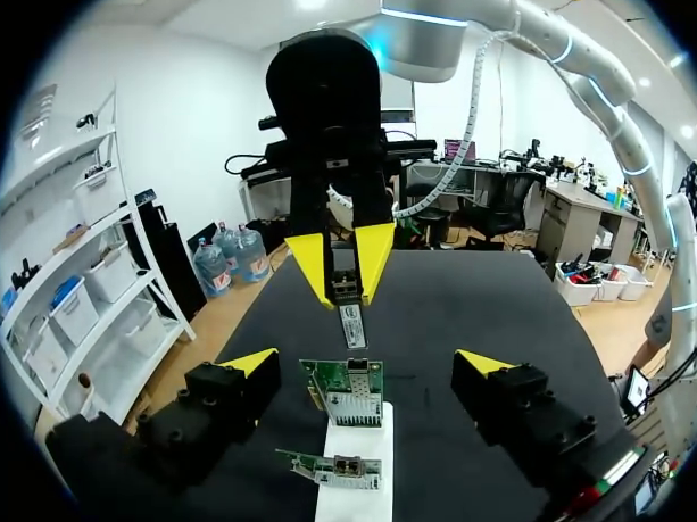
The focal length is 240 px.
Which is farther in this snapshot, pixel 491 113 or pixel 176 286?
pixel 491 113

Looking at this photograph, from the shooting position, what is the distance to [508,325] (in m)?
0.343

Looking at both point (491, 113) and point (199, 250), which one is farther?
point (491, 113)

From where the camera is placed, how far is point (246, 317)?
1.444ft

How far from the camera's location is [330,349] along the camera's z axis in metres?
0.363

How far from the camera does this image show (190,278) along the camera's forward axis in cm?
155.9

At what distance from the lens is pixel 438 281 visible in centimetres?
48.1

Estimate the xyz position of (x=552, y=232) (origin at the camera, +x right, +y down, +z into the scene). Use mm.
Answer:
(1598, -238, 1376)

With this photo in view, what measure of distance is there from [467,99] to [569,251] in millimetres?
2002

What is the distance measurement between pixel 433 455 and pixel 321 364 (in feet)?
0.614

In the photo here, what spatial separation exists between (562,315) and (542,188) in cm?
177.0

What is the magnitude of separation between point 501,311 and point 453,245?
6.371 ft

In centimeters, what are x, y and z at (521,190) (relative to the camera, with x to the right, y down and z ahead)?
(133.8, -56.5, 145.6)

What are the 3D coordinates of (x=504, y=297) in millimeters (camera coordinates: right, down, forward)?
(314, 73, 407)

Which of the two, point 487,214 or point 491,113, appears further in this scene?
point 491,113

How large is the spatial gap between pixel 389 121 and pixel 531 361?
111.49 inches

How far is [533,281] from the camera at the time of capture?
1.405ft

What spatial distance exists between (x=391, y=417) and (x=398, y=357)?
0.102m

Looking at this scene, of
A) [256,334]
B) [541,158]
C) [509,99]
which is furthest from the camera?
[509,99]

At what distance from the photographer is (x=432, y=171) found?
2.199m

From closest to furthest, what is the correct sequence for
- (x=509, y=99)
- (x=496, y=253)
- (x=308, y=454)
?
(x=308, y=454), (x=496, y=253), (x=509, y=99)

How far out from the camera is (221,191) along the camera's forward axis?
223.5 cm

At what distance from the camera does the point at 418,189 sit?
206.2 cm
